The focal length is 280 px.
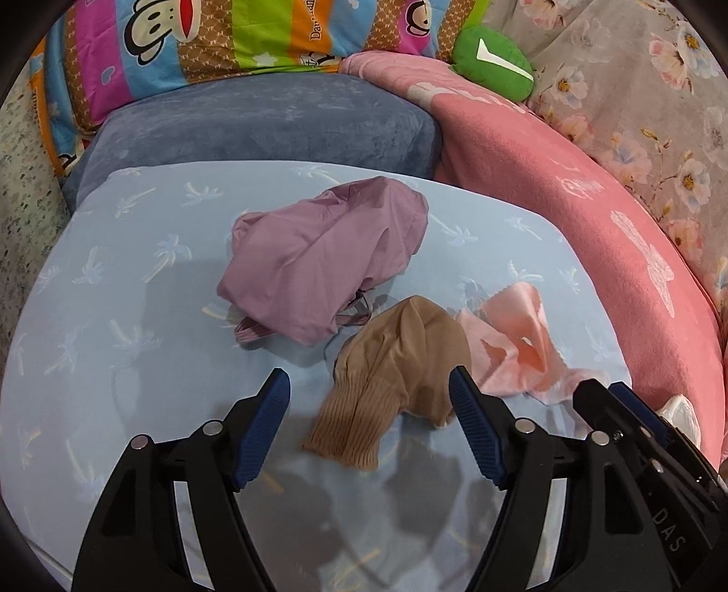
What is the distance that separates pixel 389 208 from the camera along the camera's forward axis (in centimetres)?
14.1

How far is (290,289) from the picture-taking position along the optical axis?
0.410ft

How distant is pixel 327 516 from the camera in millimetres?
112

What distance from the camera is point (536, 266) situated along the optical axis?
0.873 feet

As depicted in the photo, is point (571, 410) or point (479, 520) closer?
point (479, 520)

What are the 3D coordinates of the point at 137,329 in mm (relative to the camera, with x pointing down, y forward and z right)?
(22, 141, -158)

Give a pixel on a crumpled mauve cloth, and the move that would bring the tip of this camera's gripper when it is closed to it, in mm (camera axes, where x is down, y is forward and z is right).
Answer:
(323, 255), offset (-54, -4, -21)

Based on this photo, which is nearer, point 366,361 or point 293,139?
point 366,361

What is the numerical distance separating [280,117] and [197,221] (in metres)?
0.280

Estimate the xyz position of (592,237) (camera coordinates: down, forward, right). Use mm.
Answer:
(-93, 327, 345)

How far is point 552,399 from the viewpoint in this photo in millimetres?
177

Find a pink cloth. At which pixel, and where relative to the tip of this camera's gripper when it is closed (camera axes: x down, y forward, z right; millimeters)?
[519, 351], offset (2, 41, 103)

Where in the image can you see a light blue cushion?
(114, 364)

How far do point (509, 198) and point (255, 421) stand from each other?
51.3cm

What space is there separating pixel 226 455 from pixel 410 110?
638mm

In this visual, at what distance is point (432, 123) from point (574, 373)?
558 millimetres

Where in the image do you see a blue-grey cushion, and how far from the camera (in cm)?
(273, 123), 35.6 cm

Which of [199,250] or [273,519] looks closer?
[273,519]

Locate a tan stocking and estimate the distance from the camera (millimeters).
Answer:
(391, 374), 139 millimeters

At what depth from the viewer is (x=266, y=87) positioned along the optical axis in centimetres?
47.0

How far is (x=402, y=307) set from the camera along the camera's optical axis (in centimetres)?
16.4

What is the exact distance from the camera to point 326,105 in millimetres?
439
